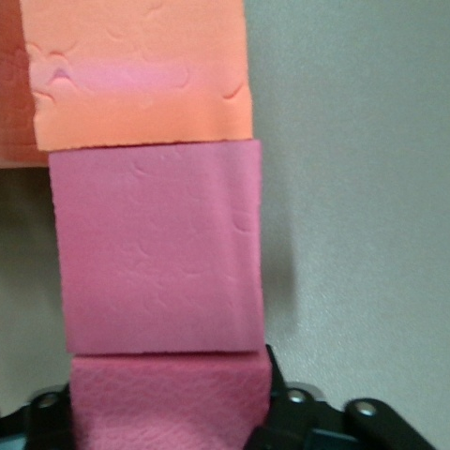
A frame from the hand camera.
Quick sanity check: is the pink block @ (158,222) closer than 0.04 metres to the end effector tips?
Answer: No
